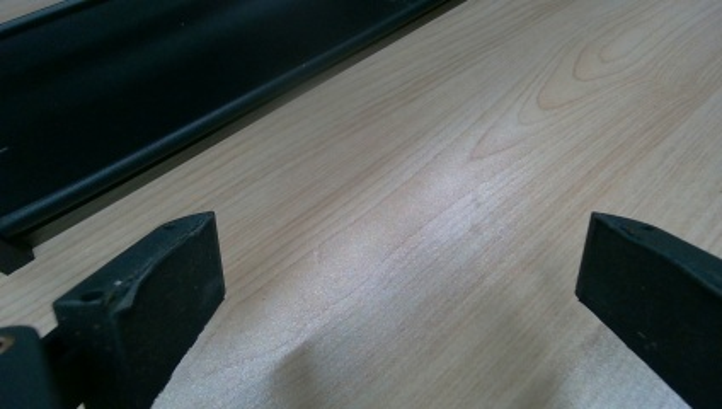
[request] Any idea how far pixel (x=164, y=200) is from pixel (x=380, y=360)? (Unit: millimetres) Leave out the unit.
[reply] 172
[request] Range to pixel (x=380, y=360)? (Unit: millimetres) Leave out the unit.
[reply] 178
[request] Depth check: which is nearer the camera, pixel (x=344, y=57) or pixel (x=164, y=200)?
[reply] pixel (x=164, y=200)
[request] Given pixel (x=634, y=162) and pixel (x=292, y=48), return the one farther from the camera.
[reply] pixel (x=292, y=48)
